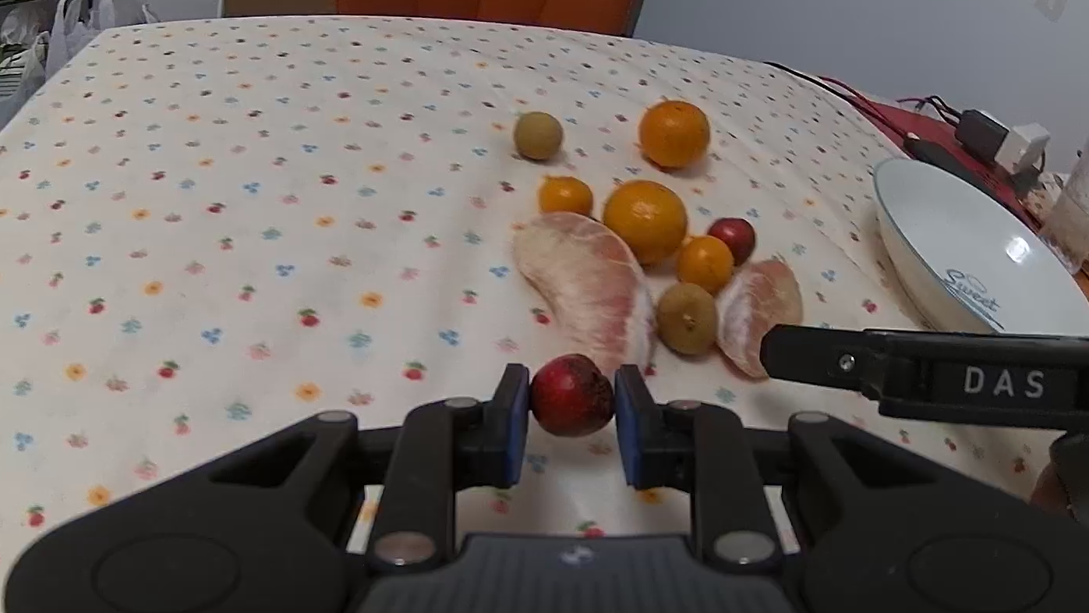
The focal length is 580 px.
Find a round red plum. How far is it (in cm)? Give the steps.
Position in the image: (573, 395)
Opposite edges: (556, 358), (587, 435)
Size in the image = sqrt((587 - 556)^2 + (435 - 358)^2) = 83 px
Physical size ≈ 2.1 cm
Depth = focal length * physical size / size in the image = 580 * 2.1 / 83 = 14.7 cm
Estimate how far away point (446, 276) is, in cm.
23.2
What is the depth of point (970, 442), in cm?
22.3
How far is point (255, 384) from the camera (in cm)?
16.9
